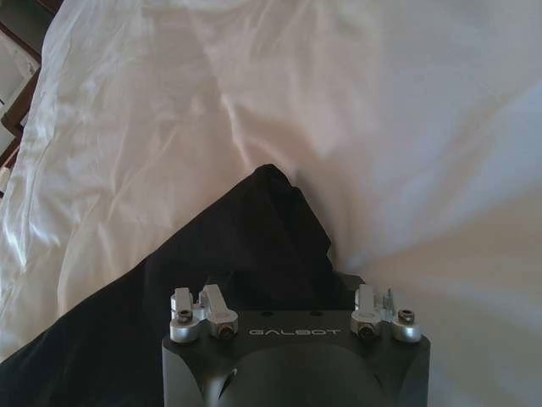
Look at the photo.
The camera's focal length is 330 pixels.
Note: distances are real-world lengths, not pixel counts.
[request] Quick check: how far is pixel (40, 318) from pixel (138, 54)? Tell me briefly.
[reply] Going straight from pixel (40, 318) to pixel (138, 54) covers 40 cm.
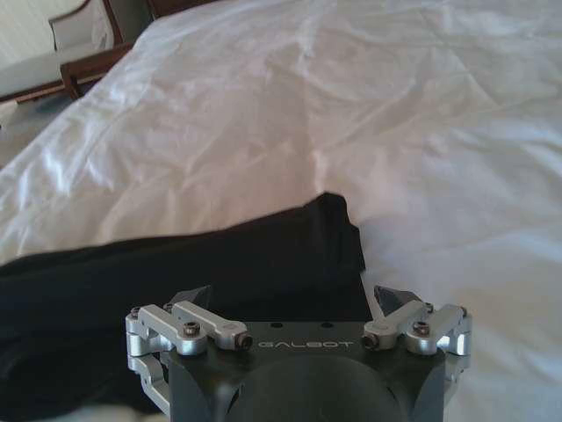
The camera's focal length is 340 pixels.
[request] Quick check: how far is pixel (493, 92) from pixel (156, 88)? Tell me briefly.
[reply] Going straight from pixel (493, 92) to pixel (156, 88) covers 68 cm.
